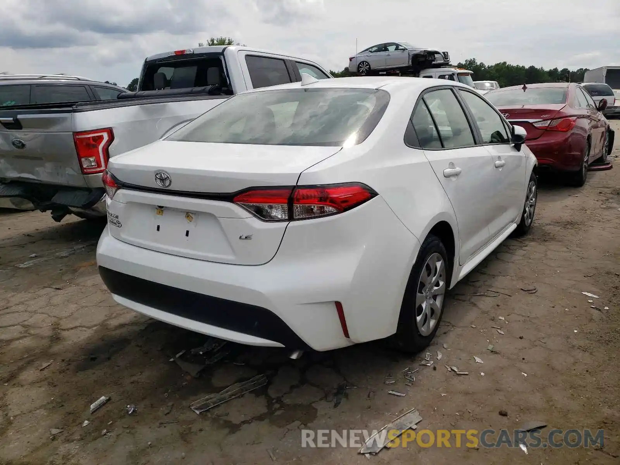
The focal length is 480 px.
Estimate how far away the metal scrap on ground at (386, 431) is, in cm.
229.3
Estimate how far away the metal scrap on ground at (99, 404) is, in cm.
253.5
